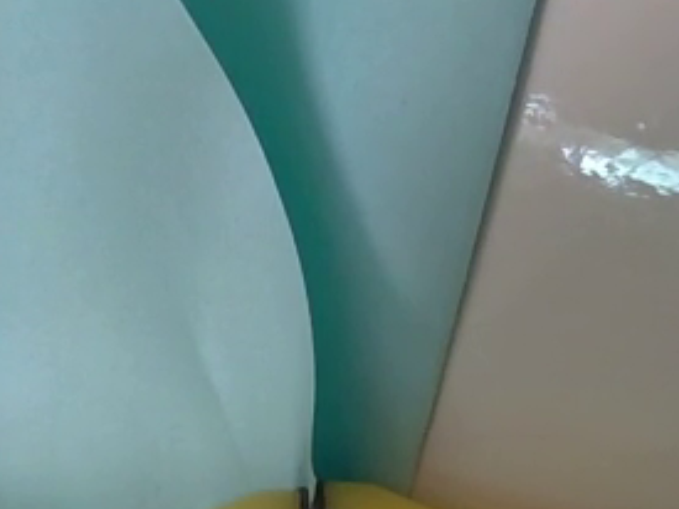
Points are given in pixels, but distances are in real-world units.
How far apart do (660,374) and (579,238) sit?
0.012 m

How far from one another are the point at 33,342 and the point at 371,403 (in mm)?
42

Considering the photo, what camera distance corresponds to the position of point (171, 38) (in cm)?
9.5

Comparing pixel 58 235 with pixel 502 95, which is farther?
pixel 58 235

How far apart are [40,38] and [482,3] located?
0.049m

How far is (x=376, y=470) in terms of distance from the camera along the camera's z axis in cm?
9.4

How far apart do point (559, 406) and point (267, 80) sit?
0.040 m

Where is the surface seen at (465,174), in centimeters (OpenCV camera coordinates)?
(1.1, -0.7, 8.5)

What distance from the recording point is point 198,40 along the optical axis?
9.4 cm

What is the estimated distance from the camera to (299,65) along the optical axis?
0.091m

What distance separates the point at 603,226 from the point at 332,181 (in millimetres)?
26

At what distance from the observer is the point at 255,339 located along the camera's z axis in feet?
0.317

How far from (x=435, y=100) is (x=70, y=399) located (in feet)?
0.180

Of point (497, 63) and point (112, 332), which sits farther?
point (112, 332)

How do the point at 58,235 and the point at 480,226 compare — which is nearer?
the point at 480,226

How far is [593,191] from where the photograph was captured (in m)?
0.079

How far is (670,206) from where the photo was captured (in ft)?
0.247

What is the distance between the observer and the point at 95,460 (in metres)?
0.110

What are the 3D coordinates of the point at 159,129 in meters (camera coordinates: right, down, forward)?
(-0.018, -0.013, 0.097)

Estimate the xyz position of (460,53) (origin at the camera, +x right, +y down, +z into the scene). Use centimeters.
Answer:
(1.0, -1.7, 8.3)

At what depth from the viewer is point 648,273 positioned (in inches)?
3.03
